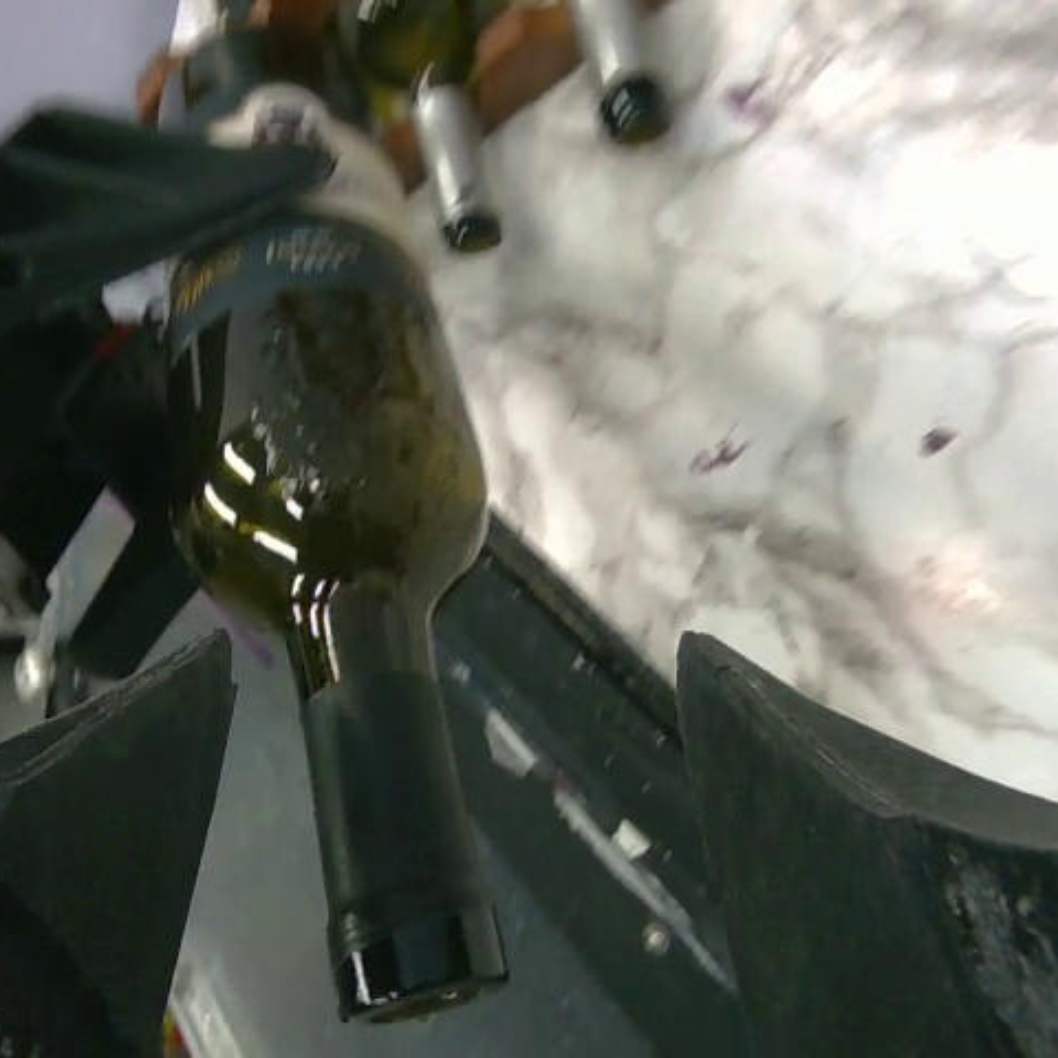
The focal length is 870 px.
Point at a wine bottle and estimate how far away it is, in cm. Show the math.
Location: (327, 457)
Endpoints: (177, 531), (486, 518)
Span in the image = sqrt((486 - 177)^2 + (531 - 518)^2) = 309 px
True span ≈ 6.8 cm
Depth = focal length * true span / span in the image = 870 * 6.8 / 309 = 19.1 cm
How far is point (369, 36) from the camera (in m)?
0.383
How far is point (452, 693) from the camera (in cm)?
46.7
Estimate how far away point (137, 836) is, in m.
0.106
